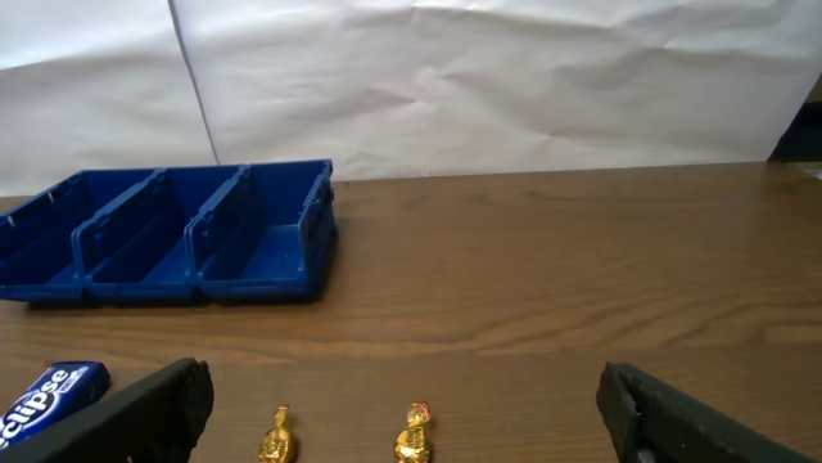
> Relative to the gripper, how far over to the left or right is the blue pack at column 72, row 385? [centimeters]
23.4 left
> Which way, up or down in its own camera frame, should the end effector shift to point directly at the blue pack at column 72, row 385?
down
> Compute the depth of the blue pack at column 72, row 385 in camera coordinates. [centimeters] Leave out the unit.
28.7
